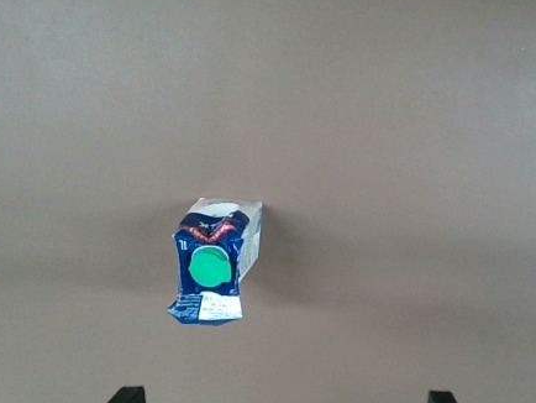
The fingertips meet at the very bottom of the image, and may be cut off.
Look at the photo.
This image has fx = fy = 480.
| L/R of the green cap w.r.t. gripper | Left |
